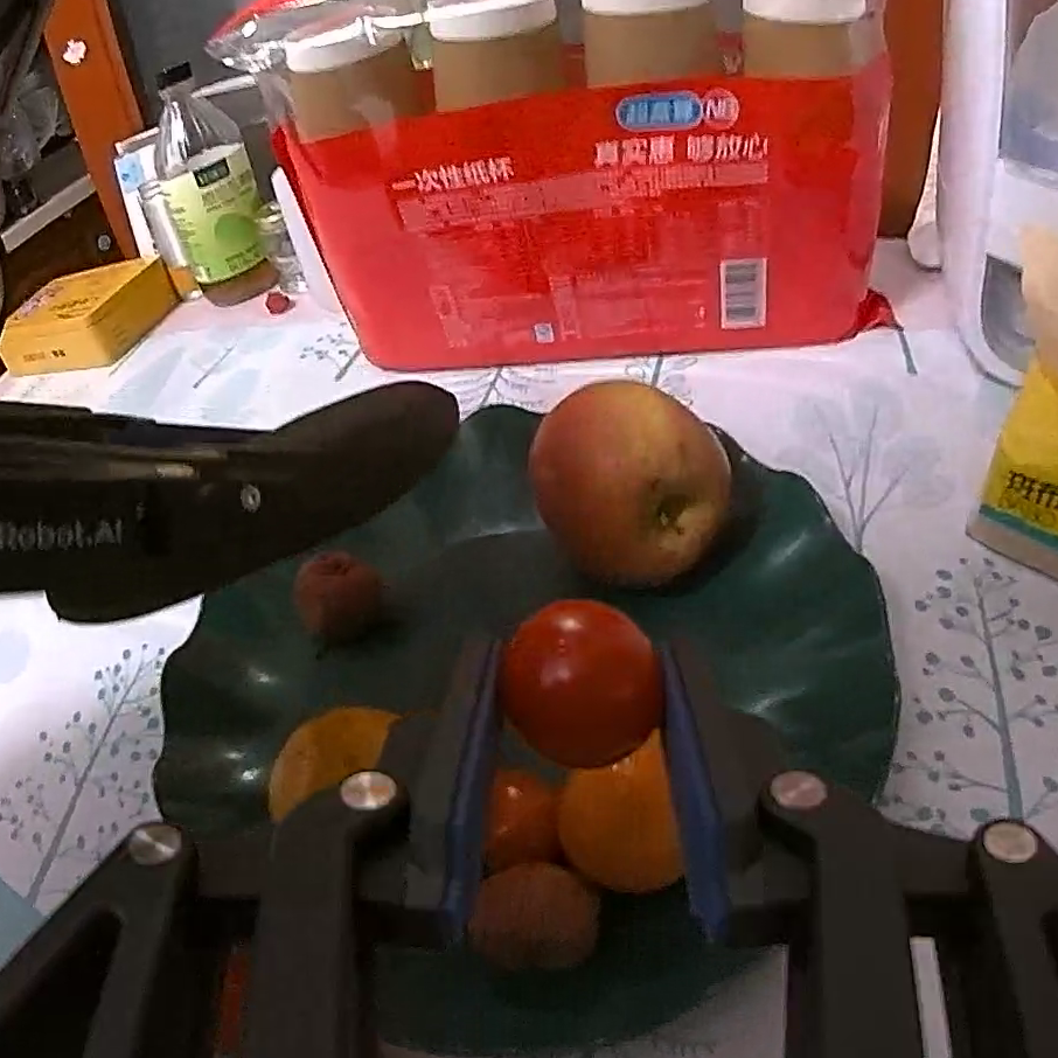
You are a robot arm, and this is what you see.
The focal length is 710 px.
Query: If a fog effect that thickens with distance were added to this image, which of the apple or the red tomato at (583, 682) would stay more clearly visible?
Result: the red tomato
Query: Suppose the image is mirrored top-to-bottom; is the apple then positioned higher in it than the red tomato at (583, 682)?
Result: no
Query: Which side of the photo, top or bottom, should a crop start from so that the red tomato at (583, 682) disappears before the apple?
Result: bottom
